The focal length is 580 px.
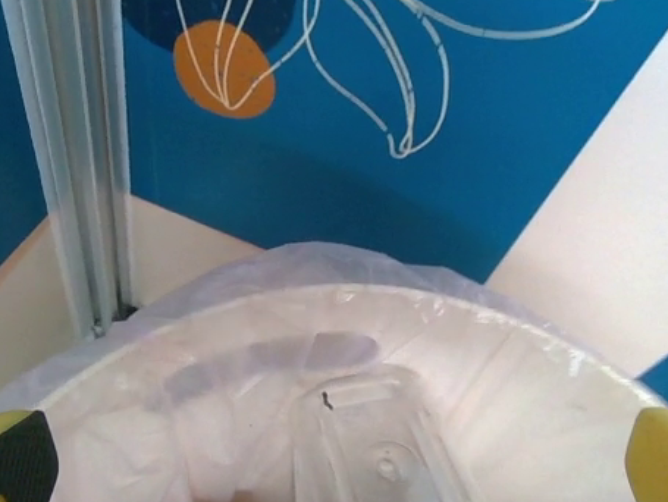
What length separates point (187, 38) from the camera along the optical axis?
30.4 centimetres

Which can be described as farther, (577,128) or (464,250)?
(464,250)

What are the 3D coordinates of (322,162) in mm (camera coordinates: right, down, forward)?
(-7, -52, 338)

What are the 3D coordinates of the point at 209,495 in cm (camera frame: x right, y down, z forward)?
(-5.7, 11.2, 27.0)

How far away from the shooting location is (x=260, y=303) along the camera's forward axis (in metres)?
0.198

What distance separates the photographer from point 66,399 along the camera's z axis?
0.174 m

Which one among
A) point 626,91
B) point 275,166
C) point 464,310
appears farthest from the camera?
point 275,166

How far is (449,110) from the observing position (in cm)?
28.9

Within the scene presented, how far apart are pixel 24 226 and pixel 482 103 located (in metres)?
0.290

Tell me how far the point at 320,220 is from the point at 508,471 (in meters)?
0.187

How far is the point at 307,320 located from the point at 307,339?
0.011 metres

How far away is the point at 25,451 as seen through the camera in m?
0.088

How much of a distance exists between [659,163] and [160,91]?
0.890 feet

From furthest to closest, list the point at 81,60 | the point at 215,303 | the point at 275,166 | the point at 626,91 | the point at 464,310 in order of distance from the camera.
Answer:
the point at 275,166 → the point at 81,60 → the point at 626,91 → the point at 464,310 → the point at 215,303

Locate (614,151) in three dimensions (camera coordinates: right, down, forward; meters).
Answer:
(0.136, -0.048, 0.277)

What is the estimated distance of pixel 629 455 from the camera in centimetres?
9.6

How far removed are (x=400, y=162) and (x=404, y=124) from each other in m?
0.025

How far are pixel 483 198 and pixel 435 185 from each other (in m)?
0.028

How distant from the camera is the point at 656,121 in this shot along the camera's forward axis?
260 mm

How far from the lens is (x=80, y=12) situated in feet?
0.951

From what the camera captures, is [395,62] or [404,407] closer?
[404,407]

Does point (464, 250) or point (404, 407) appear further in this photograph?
point (464, 250)

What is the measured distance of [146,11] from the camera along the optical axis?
0.298 m
